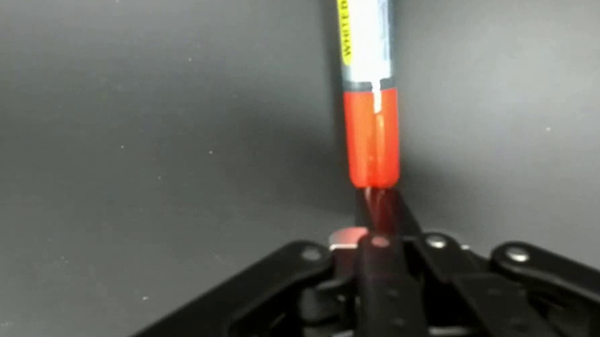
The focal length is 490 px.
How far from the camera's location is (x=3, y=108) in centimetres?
18.6

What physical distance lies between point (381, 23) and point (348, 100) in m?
0.026

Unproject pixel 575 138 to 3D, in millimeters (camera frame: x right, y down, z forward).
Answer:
(101, -11, 182)

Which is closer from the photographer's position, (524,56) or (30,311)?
(524,56)

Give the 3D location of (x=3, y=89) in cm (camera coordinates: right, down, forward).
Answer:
(-11.2, -3.0, 18.4)

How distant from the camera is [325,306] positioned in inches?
4.85

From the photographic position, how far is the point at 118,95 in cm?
18.3

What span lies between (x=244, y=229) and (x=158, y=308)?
53mm

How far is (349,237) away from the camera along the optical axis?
13.9 centimetres

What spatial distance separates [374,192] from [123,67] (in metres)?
0.102

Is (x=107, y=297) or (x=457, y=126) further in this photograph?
(x=107, y=297)

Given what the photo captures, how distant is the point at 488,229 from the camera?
19.5 centimetres

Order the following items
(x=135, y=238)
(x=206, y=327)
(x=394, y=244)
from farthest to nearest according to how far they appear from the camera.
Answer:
(x=135, y=238)
(x=394, y=244)
(x=206, y=327)

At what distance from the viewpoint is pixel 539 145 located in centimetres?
18.4

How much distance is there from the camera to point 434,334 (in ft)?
0.319

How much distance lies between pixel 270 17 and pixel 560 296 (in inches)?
4.85

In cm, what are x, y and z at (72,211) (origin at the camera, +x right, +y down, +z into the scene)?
(-9.2, 1.7, 19.8)

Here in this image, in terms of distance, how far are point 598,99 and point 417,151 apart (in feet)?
0.216

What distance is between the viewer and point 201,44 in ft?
0.580

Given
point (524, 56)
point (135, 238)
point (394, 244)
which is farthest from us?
point (135, 238)

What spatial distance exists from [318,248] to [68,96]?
12.0 cm

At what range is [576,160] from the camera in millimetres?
185

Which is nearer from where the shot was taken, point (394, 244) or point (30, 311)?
point (394, 244)
